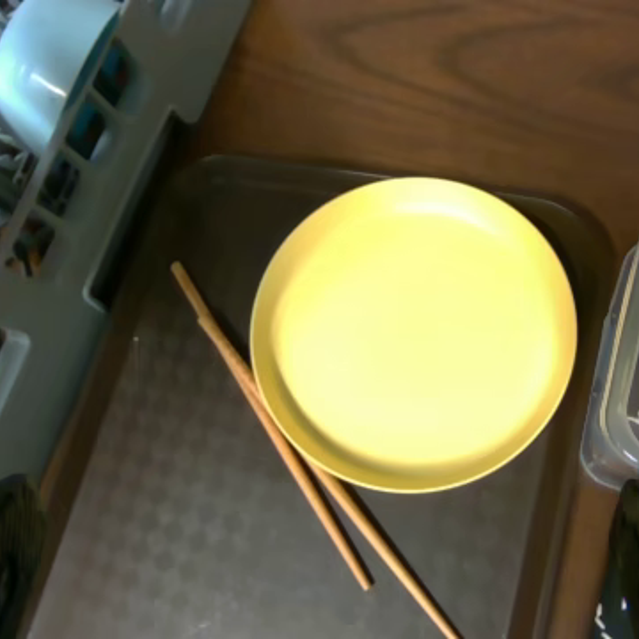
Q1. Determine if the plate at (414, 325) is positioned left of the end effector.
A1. no

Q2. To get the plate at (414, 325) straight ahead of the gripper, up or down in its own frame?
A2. down

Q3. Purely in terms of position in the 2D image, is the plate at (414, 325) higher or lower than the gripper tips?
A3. higher

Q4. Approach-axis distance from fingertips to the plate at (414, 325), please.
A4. about 24.3 centimetres

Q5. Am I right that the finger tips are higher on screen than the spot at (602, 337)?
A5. no

